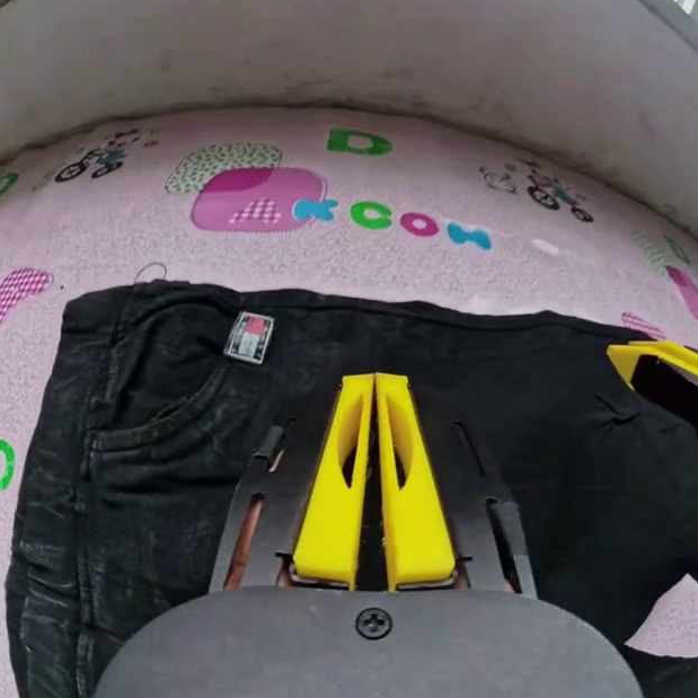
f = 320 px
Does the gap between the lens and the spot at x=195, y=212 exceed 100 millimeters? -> yes
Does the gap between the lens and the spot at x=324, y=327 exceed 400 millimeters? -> no
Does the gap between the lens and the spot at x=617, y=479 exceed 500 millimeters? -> no
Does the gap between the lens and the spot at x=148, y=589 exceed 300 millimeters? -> no
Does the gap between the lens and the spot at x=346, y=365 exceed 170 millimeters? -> yes
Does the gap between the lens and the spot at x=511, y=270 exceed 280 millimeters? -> yes
